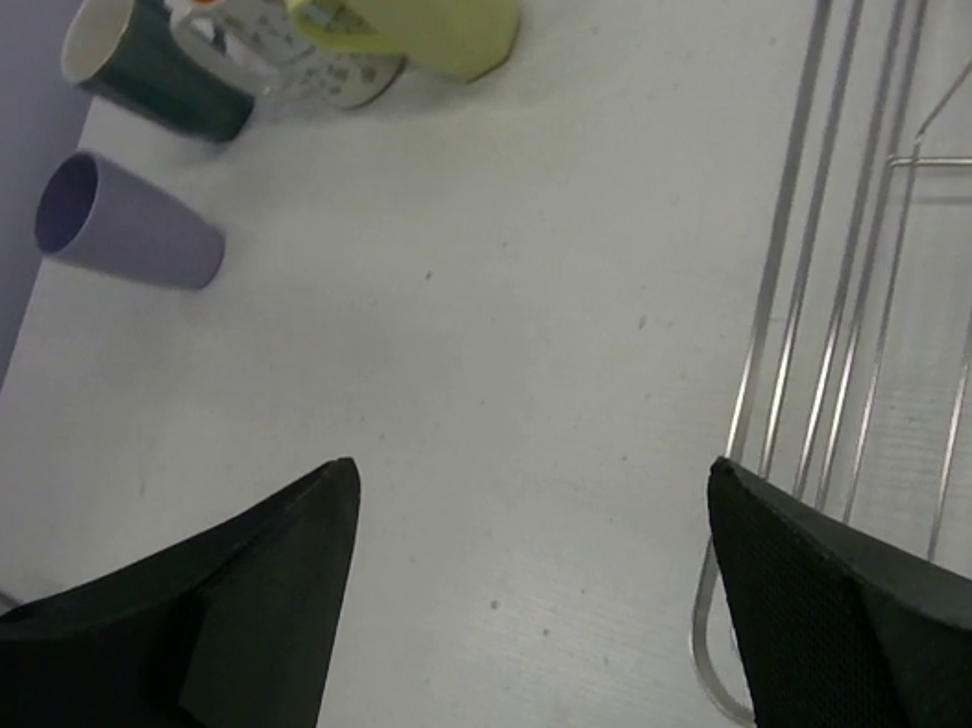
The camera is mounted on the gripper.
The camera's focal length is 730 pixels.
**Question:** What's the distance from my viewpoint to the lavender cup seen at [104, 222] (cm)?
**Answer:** 46.6 cm

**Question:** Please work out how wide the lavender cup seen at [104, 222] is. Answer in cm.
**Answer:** 6.7 cm

